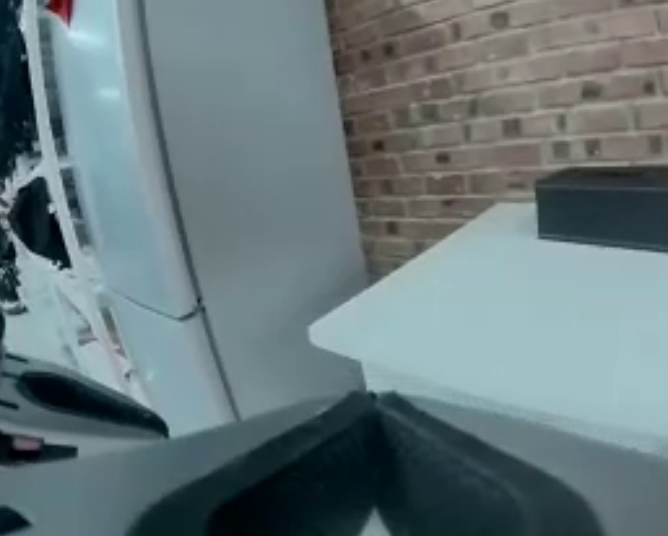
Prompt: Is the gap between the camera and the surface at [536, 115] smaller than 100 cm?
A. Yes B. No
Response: A. Yes

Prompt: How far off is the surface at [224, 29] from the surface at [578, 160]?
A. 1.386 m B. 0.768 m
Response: B. 0.768 m

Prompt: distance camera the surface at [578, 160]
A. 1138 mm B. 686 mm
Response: B. 686 mm

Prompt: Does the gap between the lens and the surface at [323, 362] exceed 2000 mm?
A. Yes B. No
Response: B. No

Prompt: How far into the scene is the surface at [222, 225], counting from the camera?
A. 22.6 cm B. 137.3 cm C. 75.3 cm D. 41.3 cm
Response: C. 75.3 cm

